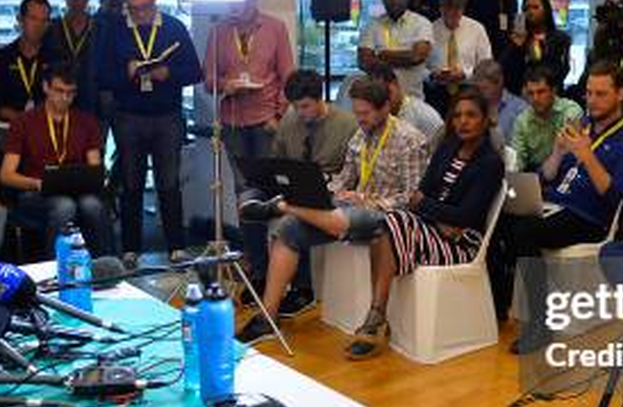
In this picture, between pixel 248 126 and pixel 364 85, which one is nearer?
pixel 364 85

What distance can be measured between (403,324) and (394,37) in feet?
6.94

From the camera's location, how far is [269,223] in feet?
14.4

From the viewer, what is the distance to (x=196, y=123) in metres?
5.65

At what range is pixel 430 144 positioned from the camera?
435cm

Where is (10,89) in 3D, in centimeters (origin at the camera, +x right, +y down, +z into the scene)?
(-153, -59, 485)

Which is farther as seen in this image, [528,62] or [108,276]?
[528,62]

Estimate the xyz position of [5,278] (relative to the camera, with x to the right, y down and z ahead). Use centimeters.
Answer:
(-74, 18, 233)

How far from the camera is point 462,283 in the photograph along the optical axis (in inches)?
149

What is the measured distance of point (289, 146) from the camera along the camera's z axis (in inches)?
177

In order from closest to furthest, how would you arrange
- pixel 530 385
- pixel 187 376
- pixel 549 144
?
pixel 187 376, pixel 530 385, pixel 549 144

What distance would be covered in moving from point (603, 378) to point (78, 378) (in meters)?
2.18

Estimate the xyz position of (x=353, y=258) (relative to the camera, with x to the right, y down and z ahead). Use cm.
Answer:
(19, 24, 401)

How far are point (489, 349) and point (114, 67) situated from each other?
230cm

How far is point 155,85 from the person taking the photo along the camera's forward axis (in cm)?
465

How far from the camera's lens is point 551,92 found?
4340 mm

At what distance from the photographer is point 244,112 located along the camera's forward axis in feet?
15.7

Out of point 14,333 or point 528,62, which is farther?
point 528,62

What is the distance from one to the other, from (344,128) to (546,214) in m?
1.08

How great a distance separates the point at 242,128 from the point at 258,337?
1260 millimetres

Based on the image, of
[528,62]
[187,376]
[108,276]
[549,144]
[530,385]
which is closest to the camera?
[187,376]

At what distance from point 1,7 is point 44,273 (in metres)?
3.52

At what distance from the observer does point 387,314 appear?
3934 mm
